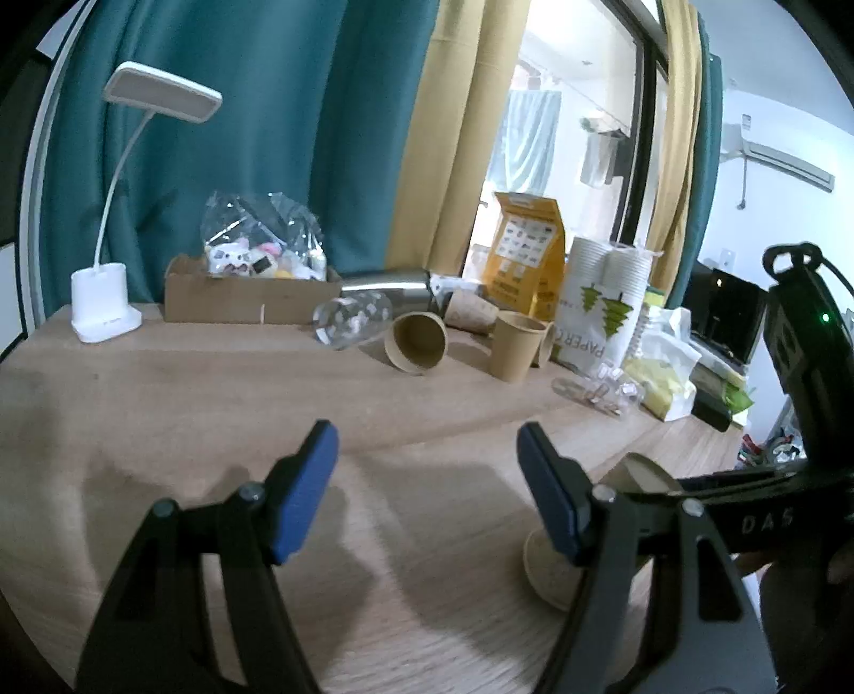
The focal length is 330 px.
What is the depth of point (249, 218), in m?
0.404
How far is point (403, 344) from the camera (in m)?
0.415
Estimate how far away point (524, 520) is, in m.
0.206
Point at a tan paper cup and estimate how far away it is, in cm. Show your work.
Location: (416, 338)
Edges: (384, 343), (447, 343)
Apparent size = 447 − 384 = 63 px
Real size ≈ 7.5 cm
Distance from the camera = focal length × real size / apparent size = 330 × 7.5 / 63 = 39.3 cm
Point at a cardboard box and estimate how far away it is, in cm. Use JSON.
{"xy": [197, 297], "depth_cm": 34.9}
